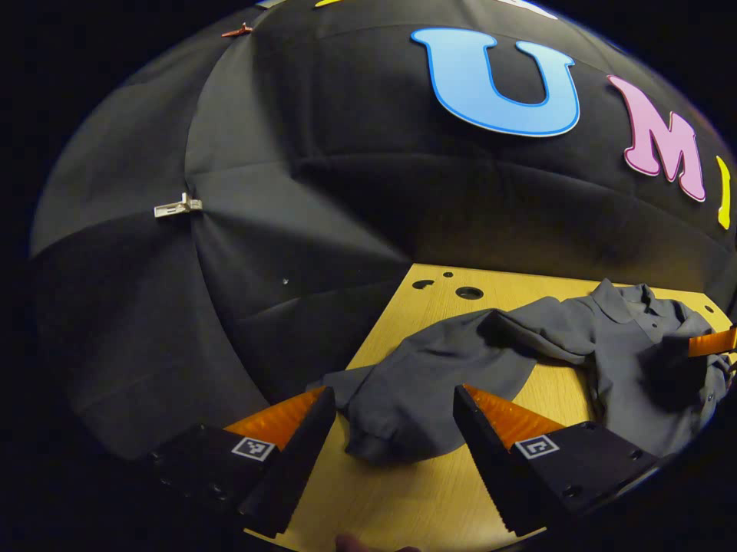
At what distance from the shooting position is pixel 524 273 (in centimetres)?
48.9

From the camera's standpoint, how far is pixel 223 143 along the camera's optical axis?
14.81 inches

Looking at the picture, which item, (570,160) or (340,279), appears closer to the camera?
(570,160)

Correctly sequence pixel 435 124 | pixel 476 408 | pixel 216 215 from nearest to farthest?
pixel 476 408 < pixel 435 124 < pixel 216 215

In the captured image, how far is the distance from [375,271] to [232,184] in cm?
39.4

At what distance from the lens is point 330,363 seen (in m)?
0.594

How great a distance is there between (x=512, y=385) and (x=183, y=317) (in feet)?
1.884

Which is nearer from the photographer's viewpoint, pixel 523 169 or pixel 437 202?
pixel 523 169

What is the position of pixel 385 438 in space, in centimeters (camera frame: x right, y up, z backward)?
(1.1, -16.1, -17.1)

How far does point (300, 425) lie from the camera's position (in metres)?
0.090

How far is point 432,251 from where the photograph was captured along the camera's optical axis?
0.539 m

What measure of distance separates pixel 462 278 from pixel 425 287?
0.094 metres

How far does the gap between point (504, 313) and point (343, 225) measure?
391 millimetres

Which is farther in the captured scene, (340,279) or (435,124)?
(340,279)

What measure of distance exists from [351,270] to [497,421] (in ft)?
1.626

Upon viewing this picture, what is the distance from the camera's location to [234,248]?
46.4 cm

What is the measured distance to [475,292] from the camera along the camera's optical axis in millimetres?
438

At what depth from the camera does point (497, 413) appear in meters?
0.089

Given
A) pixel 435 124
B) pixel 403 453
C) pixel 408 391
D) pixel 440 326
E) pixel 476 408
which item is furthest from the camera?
pixel 435 124

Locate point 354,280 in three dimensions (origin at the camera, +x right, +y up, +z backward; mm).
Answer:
(-33, -13, -569)

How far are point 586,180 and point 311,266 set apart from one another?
61.2 centimetres

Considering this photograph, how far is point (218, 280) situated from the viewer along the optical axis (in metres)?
0.465

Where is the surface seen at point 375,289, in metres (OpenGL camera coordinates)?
(0.015, -0.036, -0.585)
